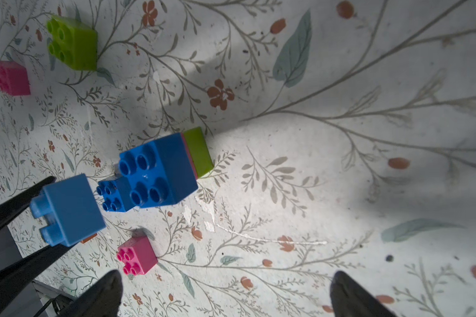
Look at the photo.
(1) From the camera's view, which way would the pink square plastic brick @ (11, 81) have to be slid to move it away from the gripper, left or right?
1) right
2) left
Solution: 2
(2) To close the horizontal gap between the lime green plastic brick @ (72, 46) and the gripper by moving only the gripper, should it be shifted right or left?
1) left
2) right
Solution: 1
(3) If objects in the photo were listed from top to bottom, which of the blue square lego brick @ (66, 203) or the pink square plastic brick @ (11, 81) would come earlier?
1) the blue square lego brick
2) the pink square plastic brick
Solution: 2
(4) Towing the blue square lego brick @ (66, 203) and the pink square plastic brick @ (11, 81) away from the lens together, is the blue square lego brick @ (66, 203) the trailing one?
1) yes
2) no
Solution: 1
